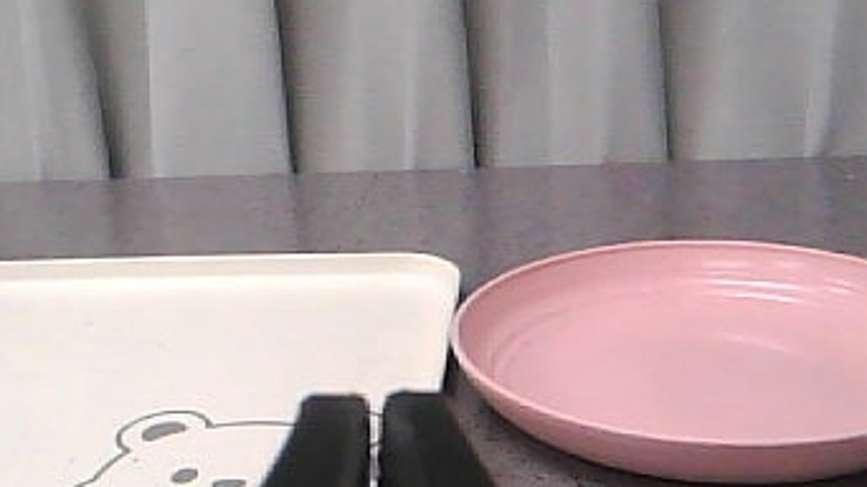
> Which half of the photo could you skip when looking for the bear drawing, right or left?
Right
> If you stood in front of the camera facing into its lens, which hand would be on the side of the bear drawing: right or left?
Right
